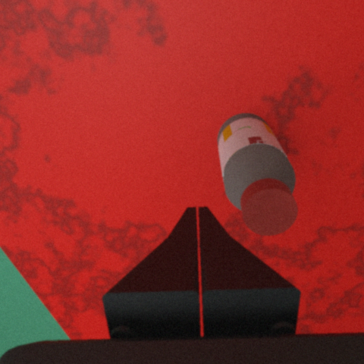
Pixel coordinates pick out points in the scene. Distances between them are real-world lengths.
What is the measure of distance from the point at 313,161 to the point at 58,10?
235 millimetres

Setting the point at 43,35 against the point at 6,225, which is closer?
the point at 43,35

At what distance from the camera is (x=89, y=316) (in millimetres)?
408

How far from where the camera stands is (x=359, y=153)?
1.039 feet

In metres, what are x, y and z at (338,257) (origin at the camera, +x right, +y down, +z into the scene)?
(0.152, 0.074, 0.365)

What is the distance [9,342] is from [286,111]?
1898 mm

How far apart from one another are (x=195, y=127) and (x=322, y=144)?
10.8 centimetres

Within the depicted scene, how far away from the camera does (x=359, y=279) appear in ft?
1.231

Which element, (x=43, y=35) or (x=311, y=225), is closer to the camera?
(x=43, y=35)

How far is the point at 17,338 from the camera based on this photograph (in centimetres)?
175.4

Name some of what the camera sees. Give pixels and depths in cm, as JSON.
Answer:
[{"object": "bottle", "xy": [257, 174], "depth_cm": 21.6}]

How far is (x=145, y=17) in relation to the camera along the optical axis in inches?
10.86

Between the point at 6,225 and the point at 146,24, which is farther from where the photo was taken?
the point at 6,225

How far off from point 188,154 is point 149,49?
3.55 inches

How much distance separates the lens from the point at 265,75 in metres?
0.291

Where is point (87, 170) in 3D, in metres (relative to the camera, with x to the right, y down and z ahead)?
(-0.083, -0.010, 0.332)

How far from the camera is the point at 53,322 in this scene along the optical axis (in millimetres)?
1704

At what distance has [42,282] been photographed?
0.389 meters
